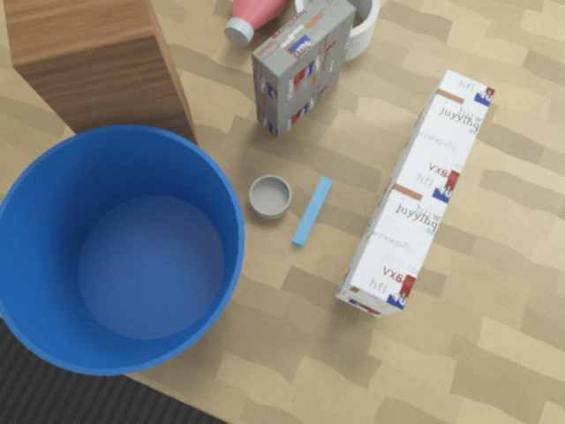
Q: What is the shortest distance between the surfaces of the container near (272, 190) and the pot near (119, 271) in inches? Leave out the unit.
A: 1.4
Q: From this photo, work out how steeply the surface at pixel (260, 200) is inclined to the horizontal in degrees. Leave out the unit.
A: 0
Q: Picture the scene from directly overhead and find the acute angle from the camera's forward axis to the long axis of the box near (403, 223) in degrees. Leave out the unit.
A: 24
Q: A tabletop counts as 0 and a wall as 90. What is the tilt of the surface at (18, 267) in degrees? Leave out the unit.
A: 78
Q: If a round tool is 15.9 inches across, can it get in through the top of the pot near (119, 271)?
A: no
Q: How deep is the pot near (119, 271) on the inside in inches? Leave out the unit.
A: 4.4
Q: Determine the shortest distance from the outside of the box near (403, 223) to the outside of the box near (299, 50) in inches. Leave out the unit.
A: 3.8
